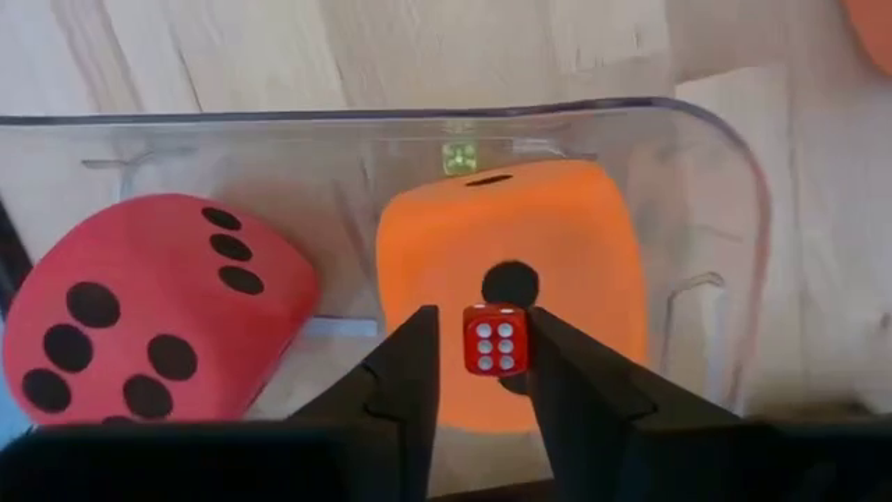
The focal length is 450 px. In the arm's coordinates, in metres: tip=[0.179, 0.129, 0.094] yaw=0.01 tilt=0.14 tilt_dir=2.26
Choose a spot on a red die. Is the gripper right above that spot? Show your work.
Red die: pixel (496, 350)
Going straight down, the gripper lands at: (487, 324)
Offset right in the picture ≈ 0.002 m
Offset up in the picture ≈ 0.000 m
Picture right, in the arm's axes = (cos(yaw), sin(yaw)) = (cos(0.01), sin(0.01)) = (1.000, 0.010)
Picture up, in the arm's axes = (-sin(yaw), cos(yaw)) = (-0.010, 1.000)
Move = offset right · picture right + offset up · picture up = 0.002 · (1.000, 0.010) + 0.000 · (-0.010, 1.000) = (0.002, 0.000) m
New position = tip + move = (0.179, 0.129) + (0.002, 0.000) = (0.181, 0.129) m
Distance to move = √(0.002² + 0.000²) = 0.002 m
Lined up (within 0.02 m)? 0.002 < 0.02, so yes
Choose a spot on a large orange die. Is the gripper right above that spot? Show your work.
Large orange die: pixel (512, 234)
Going straight down, the gripper lands at: (487, 324)
Offset right in the picture ≈ 0.006 m
Offset up in the picture ≈ 0.015 m
Picture right, in the arm's axes = (cos(yaw), sin(yaw)) = (cos(0.01), sin(0.01)) = (1.000, 0.010)
Picture up, in the arm's axes = (-sin(yaw), cos(yaw)) = (-0.010, 1.000)
Move = offset right · picture right + offset up · picture up = 0.006 · (1.000, 0.010) + 0.015 · (-0.010, 1.000) = (0.006, 0.015) m
New position = tip + move = (0.179, 0.129) + (0.006, 0.015) = (0.185, 0.144) m
Distance to move = √(0.006² + 0.015²) = 0.016 m
Lined up (within 0.02 m)? 0.016 < 0.02, so yes
